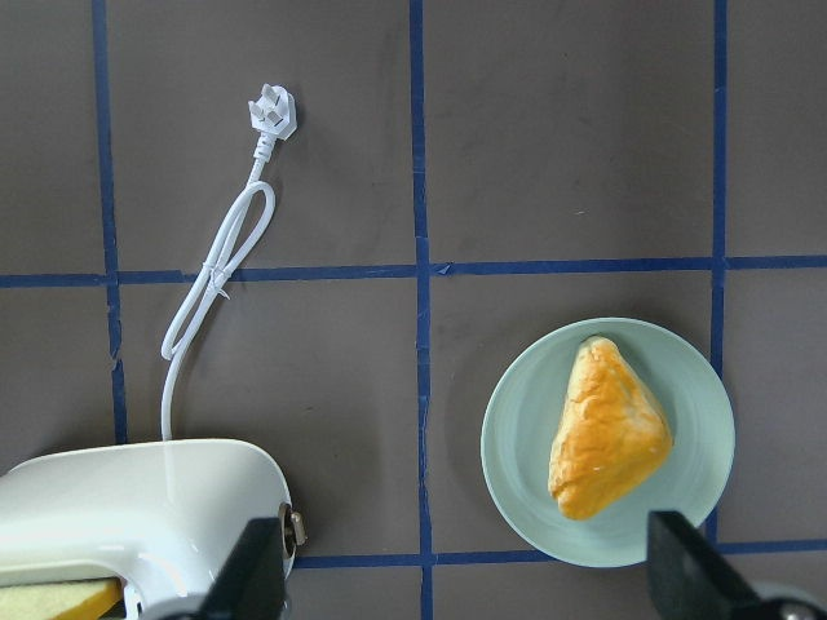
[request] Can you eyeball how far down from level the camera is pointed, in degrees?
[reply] 85
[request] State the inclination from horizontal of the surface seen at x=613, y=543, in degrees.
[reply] 23
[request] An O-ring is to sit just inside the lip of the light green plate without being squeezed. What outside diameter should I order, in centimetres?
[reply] 19
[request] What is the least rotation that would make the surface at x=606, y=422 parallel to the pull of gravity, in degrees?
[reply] 77
